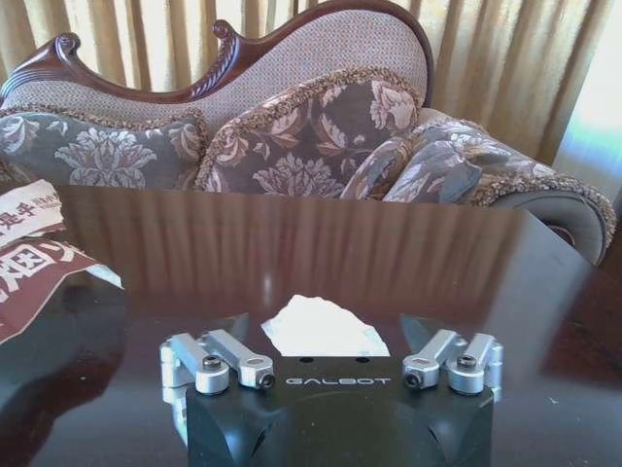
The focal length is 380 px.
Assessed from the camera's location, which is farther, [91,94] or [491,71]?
[491,71]

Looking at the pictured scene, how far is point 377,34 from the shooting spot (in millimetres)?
1362

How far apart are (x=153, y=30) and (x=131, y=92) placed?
22.60 inches

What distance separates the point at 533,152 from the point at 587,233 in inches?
63.80

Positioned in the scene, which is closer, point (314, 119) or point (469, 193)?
point (469, 193)

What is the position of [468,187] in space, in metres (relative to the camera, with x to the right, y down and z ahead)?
(0.314, -0.093, 0.735)

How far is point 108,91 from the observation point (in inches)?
56.59

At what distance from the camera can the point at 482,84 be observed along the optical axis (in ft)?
6.624

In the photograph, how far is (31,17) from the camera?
1795 mm

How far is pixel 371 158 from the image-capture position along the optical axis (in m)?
1.039

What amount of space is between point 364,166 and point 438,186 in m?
0.296

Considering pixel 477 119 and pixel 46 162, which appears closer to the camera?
pixel 46 162

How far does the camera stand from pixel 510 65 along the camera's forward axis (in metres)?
1.990

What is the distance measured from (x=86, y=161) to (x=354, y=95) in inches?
36.02

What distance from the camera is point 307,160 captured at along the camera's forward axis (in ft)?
4.192

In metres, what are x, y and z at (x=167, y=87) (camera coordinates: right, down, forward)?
(-0.709, -0.758, 1.934)

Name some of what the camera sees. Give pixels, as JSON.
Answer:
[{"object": "crumpled white paper", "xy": [324, 326]}]

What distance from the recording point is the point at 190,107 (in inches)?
56.79
